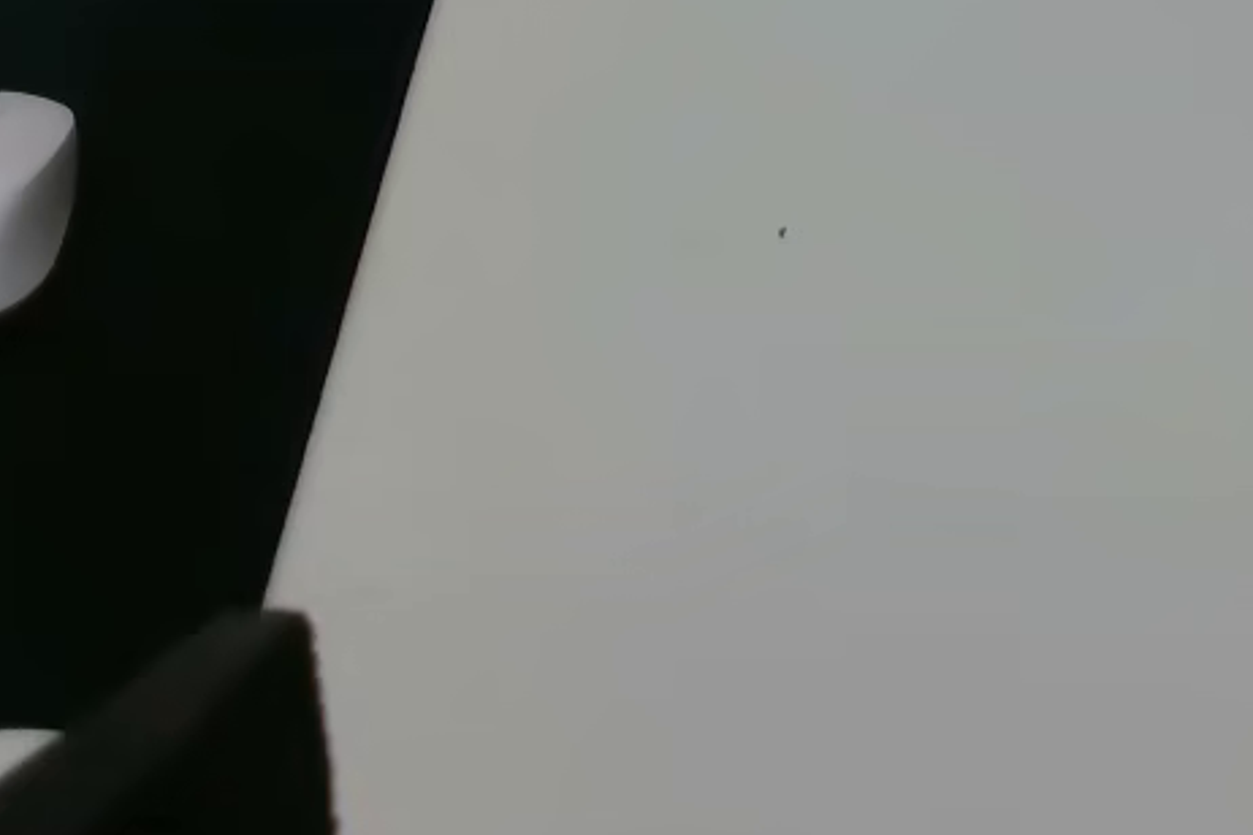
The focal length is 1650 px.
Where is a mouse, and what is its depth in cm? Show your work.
Location: (20, 204)
Opposite edges: (28, 96), (28, 296)
Size in pixels = 296 − 96 = 200 px
Real size ≈ 6.1 cm
Distance = focal length × real size / size in pixels = 1650 × 6.1 / 200 = 50.3 cm
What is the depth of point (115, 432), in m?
0.45
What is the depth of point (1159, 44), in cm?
55.3
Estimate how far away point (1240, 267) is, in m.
0.49
